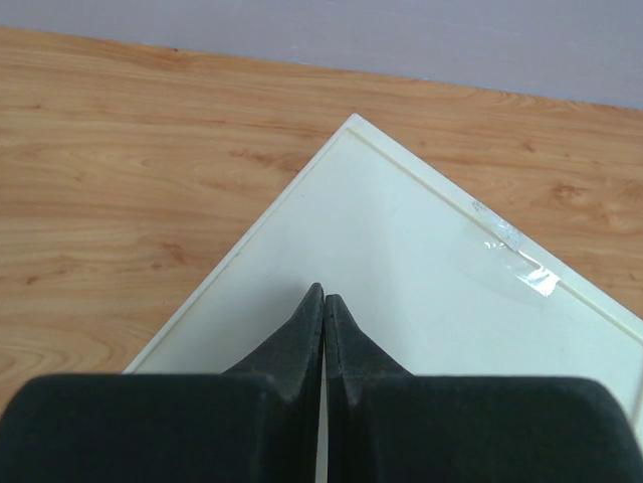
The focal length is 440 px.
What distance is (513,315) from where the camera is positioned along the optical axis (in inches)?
6.42

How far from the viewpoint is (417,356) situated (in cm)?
15.1

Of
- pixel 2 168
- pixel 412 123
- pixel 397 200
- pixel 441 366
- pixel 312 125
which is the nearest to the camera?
pixel 441 366

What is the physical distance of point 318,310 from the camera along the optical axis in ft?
0.403

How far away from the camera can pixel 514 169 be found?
52.2 centimetres

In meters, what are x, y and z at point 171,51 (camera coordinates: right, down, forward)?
(-0.163, -0.205, 0.473)

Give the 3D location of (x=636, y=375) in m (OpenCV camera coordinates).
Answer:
(0.123, 0.053, 0.165)

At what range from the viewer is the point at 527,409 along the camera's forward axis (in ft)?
0.106

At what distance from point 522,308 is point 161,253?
31.2cm

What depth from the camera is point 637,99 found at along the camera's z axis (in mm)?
608

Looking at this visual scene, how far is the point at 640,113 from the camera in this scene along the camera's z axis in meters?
0.623

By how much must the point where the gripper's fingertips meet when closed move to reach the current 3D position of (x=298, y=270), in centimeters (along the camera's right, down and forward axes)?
(-1.0, -1.0, 0.5)

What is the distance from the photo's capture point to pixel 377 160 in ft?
0.578

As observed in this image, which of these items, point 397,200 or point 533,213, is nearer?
point 397,200

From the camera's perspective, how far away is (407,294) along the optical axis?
15.9cm

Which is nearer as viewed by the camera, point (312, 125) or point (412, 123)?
point (312, 125)

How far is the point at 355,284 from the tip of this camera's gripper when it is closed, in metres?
0.013

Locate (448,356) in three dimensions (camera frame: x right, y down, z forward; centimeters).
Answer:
(4.5, 4.1, 15.3)

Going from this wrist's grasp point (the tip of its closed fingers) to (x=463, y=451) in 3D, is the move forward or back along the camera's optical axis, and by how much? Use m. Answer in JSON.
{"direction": "back", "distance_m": 0.119}

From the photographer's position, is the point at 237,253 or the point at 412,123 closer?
the point at 237,253

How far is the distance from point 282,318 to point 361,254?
0.038 metres

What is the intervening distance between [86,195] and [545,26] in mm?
512

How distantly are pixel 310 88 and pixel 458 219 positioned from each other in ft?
1.217

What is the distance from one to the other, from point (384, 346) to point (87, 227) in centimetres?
32.6

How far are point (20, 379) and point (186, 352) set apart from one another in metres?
0.270

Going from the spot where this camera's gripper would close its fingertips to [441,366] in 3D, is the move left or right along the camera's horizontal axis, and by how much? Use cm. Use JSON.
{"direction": "right", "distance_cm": 4.0}

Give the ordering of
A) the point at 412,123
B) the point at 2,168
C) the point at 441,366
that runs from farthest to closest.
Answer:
the point at 412,123
the point at 2,168
the point at 441,366
